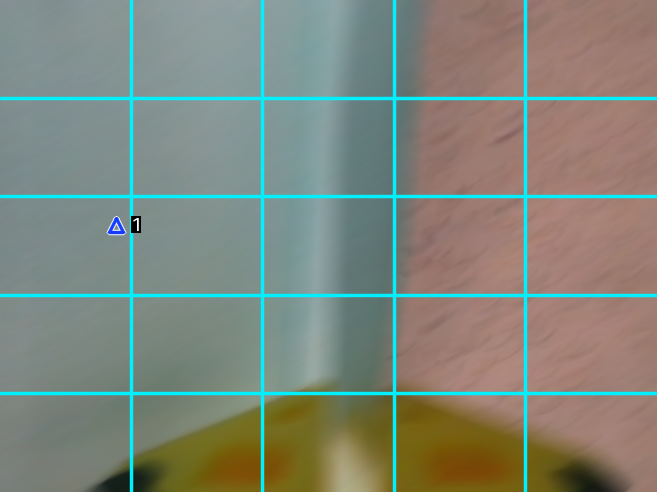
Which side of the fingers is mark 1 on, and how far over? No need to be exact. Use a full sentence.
The lateral shift required before the jaws line up with mark 1 is 2 inches left.
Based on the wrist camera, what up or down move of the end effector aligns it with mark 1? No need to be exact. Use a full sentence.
On the wrist cam picture, mark 1 is away from where the fingers aim, vertically, by 1 inch up.
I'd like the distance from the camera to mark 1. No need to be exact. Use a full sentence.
Along the camera's viewing axis, mark 1 is 4 inches out.
